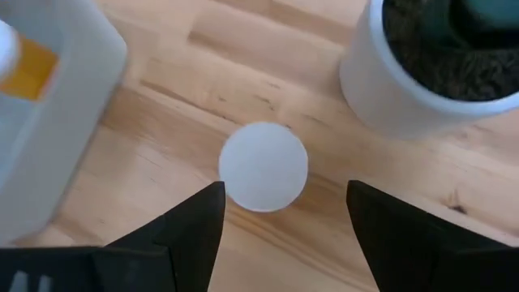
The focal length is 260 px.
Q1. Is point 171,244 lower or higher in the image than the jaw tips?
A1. lower

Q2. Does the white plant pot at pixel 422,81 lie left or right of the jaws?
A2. right

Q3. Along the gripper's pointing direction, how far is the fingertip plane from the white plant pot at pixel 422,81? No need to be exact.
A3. 0.04 m

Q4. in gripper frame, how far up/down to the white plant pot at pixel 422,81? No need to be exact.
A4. up: 0.04 m

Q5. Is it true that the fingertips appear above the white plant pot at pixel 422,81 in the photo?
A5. no

